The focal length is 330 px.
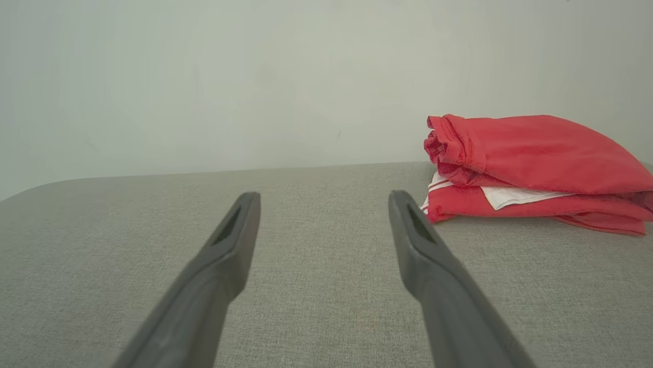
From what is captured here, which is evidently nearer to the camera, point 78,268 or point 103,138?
point 78,268

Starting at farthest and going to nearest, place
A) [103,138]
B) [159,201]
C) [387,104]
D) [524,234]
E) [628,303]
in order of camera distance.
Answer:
[103,138]
[387,104]
[159,201]
[524,234]
[628,303]

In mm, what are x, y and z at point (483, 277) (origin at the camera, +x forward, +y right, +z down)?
(254, 123, 73)

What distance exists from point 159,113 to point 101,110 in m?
0.136

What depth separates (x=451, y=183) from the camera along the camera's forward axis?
32.1 centimetres

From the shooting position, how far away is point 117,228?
14.85 inches

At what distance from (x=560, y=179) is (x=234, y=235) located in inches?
12.14

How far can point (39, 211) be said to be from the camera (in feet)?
1.478

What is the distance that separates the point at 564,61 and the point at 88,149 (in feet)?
3.153

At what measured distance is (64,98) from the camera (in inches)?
27.02

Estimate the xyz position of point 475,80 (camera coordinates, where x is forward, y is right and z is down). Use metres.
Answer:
(0.532, 0.251, -0.174)

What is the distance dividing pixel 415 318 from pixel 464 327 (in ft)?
0.594

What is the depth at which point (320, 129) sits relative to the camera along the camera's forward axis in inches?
24.47

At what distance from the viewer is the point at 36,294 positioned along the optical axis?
0.996 feet

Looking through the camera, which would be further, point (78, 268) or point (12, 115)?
point (12, 115)

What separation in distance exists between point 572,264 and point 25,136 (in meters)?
1.047

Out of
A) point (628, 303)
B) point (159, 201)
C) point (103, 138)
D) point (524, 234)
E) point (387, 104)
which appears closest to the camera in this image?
point (628, 303)

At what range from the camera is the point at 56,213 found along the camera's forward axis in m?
0.432

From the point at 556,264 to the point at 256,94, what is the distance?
52.7 cm

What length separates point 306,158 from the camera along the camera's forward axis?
656 mm

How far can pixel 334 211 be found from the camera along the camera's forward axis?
1.161ft

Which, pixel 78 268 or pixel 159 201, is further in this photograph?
pixel 159 201

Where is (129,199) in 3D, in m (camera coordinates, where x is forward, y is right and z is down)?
(0.434, -0.258, 0.020)
